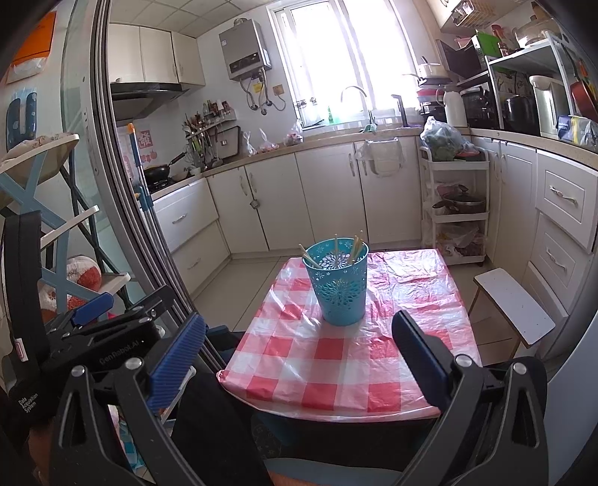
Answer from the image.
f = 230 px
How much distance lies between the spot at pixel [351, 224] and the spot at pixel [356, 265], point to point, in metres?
1.095 metres.
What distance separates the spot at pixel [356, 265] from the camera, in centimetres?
40.4 centimetres.
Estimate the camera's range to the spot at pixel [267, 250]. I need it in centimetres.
175.5 centimetres.
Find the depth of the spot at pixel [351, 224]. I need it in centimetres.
145.6 centimetres.
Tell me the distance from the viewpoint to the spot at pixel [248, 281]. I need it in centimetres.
156.3 centimetres.
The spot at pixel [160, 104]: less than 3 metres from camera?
Yes.
